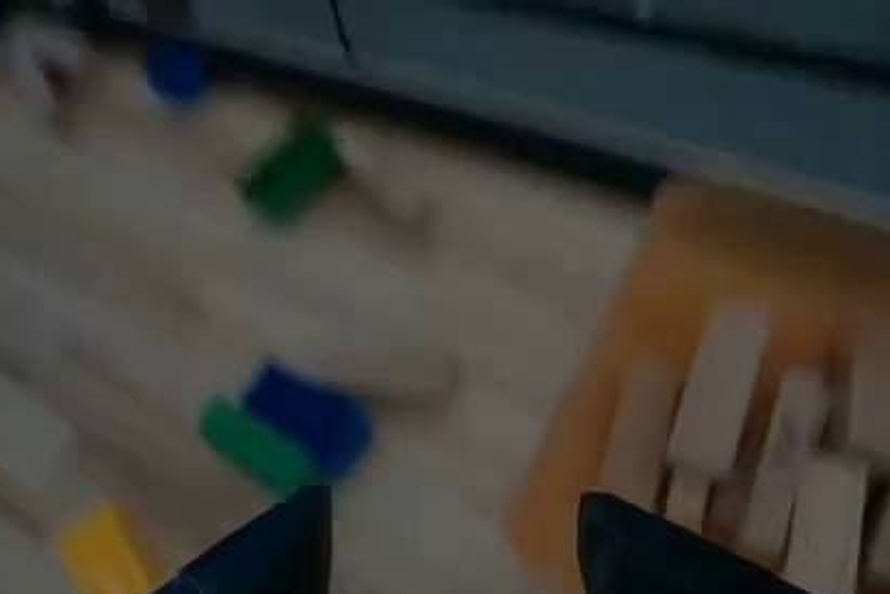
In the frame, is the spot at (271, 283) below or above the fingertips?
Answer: In the frame, the spot at (271, 283) is above the fingertips.
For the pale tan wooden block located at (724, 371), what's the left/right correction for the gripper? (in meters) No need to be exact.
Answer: Estimate: 0.13 m to the right.
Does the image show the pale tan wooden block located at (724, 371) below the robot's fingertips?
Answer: No.
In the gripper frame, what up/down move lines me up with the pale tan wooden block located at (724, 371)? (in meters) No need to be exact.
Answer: It's 0.04 m down.
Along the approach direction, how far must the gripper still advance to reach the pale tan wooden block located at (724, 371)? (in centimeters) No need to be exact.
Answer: Still 18 cm.
